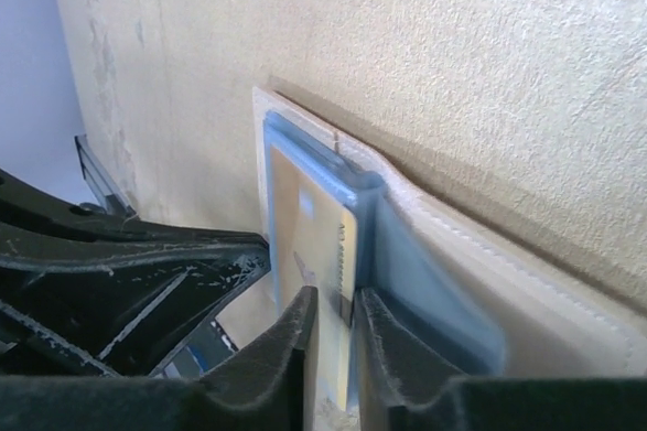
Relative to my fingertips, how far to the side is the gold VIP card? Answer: 7 millimeters left.
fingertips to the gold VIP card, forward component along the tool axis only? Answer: About 19 millimeters.
